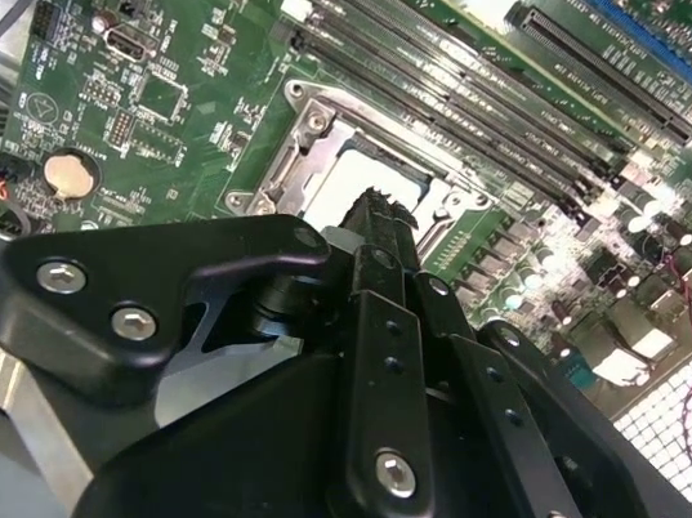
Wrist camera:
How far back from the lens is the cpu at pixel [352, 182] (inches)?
The depth is 8.5 inches.
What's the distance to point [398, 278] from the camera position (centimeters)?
About 12.0 centimeters.
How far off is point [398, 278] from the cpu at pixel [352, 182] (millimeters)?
Close to 102 millimeters.
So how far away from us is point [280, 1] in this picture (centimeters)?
I'd estimate 18.4 centimeters.
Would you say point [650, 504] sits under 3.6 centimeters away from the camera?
No.
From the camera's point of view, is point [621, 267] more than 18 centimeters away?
Yes.
